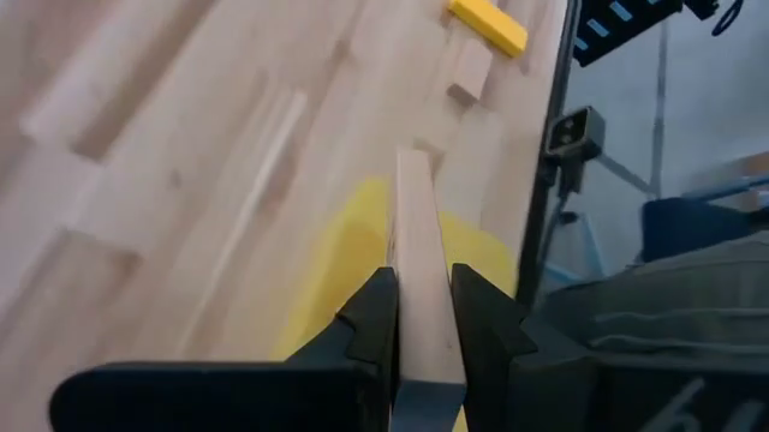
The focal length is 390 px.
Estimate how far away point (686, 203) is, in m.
1.039
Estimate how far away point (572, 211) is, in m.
1.624
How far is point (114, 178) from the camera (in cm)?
22.9
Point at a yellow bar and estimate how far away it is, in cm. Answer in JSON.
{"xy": [495, 30], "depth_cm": 39.0}
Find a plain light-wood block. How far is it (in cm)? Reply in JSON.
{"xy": [474, 64], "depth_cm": 36.5}
